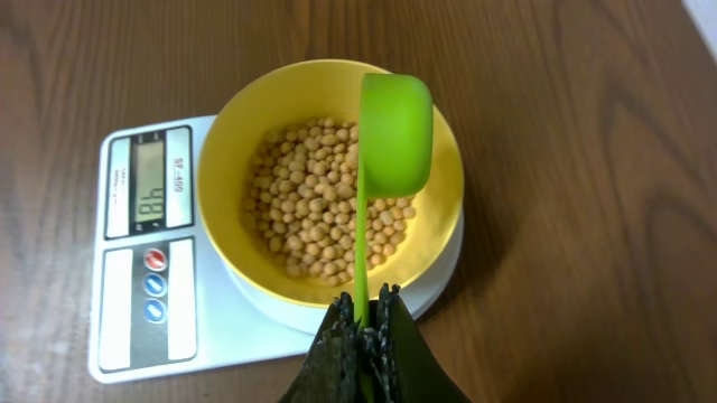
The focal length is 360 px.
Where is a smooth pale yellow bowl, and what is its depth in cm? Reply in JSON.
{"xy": [312, 88], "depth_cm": 19.0}
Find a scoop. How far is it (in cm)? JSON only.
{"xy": [397, 102], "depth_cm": 11.4}
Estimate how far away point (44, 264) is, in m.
0.222
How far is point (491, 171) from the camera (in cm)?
25.9
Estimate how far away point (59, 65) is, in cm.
26.4
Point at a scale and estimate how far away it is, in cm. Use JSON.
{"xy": [183, 320], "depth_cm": 19.8}
